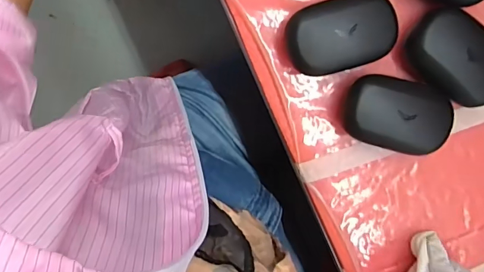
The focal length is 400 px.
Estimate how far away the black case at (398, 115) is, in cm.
33.3
